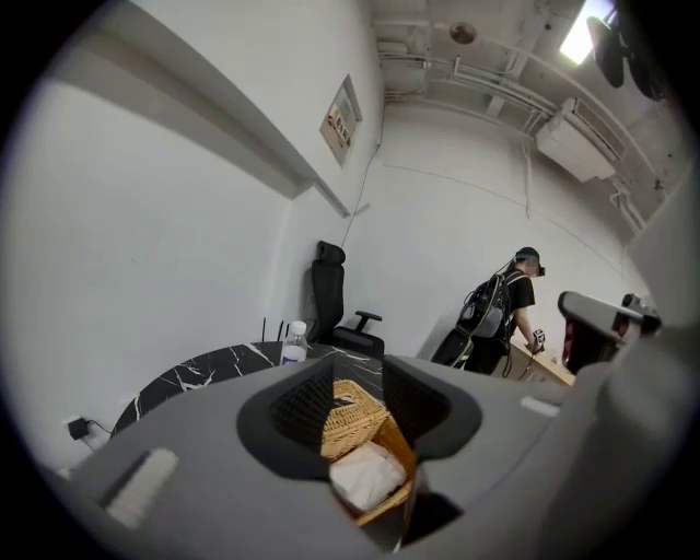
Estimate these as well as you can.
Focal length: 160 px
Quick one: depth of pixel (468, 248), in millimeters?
1315
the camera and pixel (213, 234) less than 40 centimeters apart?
no
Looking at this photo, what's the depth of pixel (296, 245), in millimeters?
923
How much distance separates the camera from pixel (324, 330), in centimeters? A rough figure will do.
113
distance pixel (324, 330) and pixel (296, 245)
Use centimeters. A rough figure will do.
62
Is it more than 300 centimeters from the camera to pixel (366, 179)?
no
